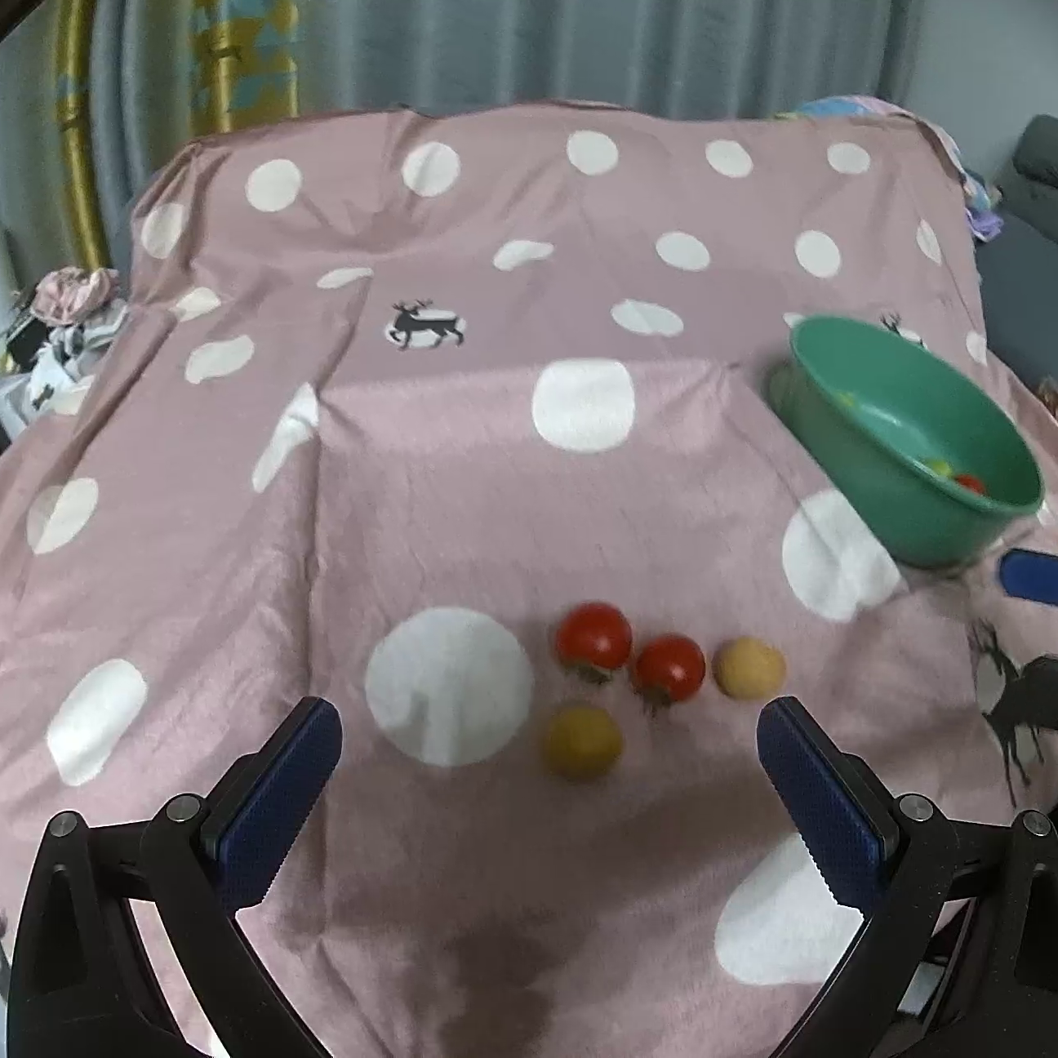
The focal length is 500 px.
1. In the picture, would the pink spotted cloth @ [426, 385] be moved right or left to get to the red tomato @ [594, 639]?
right
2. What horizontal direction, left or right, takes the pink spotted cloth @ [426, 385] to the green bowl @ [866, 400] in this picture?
right
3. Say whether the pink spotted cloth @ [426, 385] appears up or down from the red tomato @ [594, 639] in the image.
up
